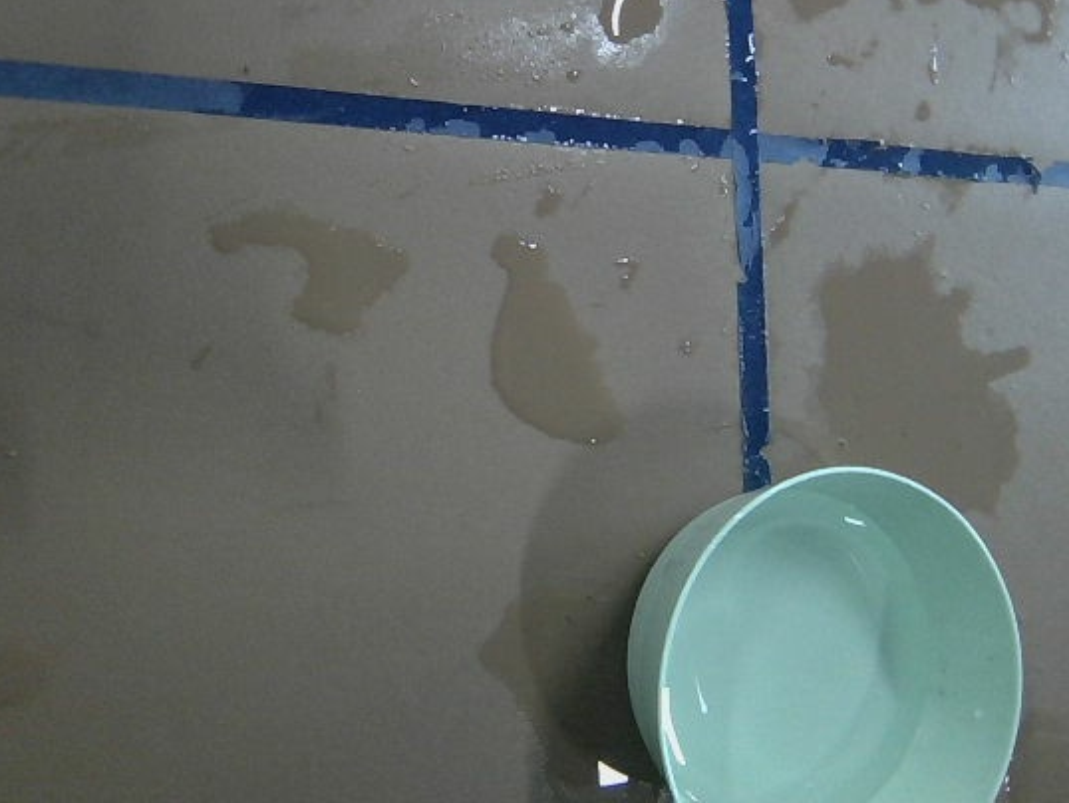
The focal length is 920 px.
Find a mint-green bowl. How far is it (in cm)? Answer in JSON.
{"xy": [825, 652], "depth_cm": 29.0}
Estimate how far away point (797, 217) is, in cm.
31.1
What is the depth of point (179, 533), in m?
0.241
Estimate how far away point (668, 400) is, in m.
0.290
